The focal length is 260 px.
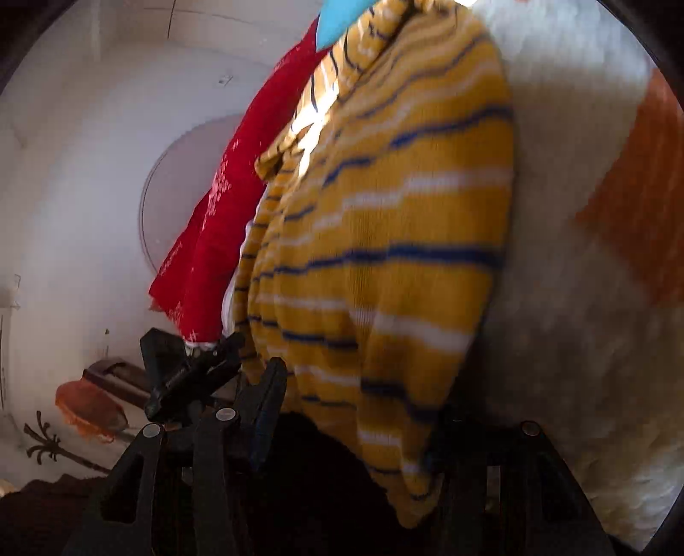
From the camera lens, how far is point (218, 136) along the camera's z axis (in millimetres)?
1462

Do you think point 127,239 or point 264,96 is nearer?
point 264,96

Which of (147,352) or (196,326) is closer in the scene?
(147,352)

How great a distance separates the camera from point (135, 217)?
1.16 m

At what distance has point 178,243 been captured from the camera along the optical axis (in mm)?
962

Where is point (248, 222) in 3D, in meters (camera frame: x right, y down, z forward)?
(-0.242, -0.191, 0.658)

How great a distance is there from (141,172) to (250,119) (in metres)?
1.15

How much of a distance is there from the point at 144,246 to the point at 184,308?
932 mm

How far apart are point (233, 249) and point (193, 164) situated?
1.21 m

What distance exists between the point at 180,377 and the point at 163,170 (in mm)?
1627

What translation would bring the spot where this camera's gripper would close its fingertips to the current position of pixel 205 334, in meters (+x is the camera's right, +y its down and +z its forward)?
(-0.357, 0.073, 0.507)

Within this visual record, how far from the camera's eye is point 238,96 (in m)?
1.56

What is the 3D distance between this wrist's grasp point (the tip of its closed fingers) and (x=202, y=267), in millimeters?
624

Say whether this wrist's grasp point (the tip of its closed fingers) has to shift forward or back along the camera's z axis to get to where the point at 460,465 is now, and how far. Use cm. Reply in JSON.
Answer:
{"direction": "back", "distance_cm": 7.1}

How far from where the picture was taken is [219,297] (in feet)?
2.14

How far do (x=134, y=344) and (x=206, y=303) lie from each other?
102.5 cm

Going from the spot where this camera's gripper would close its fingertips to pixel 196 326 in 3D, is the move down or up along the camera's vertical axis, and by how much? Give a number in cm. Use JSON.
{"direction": "down", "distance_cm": 5.3}

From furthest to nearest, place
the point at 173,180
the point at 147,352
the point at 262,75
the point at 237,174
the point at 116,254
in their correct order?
the point at 262,75, the point at 173,180, the point at 116,254, the point at 237,174, the point at 147,352

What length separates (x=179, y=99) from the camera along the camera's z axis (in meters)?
1.30

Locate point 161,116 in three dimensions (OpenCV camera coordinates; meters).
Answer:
(-1.266, -1.263, 1.228)

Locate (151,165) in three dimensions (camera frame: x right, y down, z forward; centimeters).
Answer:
(-119.6, -81.8, 120.7)

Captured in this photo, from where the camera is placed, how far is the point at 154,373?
0.27m

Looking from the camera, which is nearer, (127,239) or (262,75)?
(127,239)

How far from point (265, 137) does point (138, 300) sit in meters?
1.18

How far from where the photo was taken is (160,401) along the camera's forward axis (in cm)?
22.6

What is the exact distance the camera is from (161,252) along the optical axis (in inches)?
48.81

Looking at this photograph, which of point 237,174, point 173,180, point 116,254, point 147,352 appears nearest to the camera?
point 147,352
